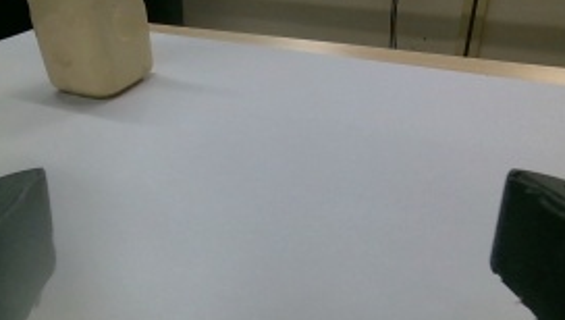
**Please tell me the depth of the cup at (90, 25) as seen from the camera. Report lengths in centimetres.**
about 35 cm

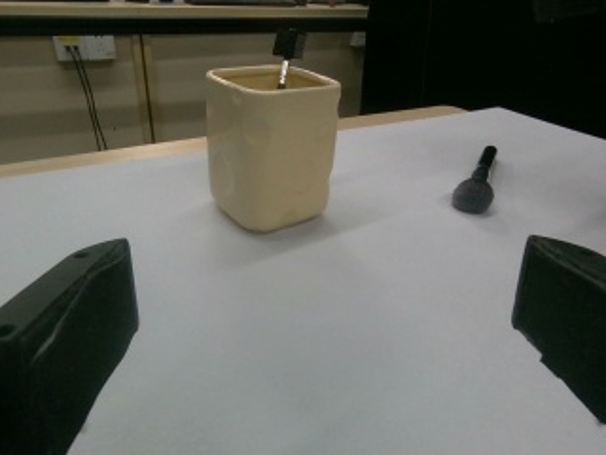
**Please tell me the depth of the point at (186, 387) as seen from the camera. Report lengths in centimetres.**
about 20 cm

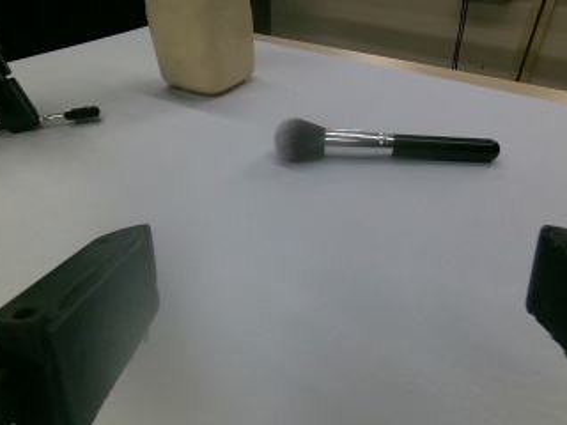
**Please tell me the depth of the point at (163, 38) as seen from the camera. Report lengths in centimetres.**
about 37 cm

